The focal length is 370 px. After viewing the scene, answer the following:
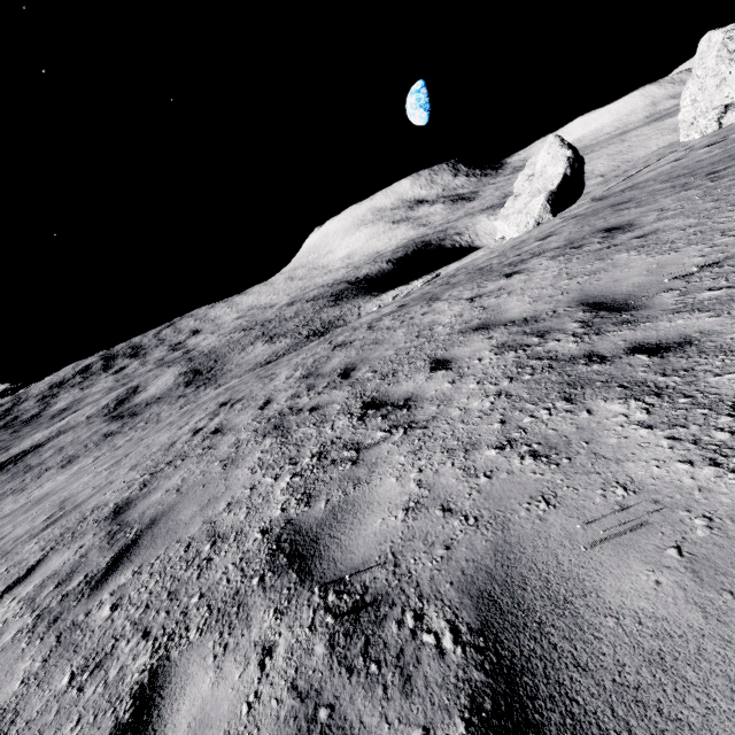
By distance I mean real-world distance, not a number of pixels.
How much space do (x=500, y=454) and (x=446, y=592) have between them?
1.06 meters

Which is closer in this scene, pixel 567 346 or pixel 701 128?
pixel 567 346

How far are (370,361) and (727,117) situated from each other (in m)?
30.3

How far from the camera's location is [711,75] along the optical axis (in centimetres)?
2238

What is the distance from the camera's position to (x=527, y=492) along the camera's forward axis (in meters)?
2.12

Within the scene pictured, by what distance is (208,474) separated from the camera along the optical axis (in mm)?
4980

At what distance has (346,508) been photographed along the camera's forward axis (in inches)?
109

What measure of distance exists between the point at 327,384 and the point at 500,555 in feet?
16.5

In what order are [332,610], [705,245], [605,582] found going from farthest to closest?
[705,245], [332,610], [605,582]

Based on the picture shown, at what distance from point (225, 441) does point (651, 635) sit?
19.6 ft

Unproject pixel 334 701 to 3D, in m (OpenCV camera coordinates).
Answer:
(-0.14, 1.39, 1.53)

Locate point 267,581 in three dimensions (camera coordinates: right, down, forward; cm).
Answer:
(-66, 141, 241)

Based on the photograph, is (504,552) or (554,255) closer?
(504,552)

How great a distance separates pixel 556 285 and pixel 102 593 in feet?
21.6

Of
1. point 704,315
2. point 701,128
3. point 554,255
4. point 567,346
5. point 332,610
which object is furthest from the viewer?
point 701,128

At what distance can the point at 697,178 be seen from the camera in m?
8.08

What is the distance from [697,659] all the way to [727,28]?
37.6m

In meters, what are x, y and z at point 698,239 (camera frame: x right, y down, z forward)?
(4.15, -1.60, 4.60)

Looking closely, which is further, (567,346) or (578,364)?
(567,346)

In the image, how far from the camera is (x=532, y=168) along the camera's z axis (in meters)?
29.4

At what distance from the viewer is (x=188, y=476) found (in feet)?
17.5

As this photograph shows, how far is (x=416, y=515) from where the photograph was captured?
2350mm

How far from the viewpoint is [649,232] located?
582cm
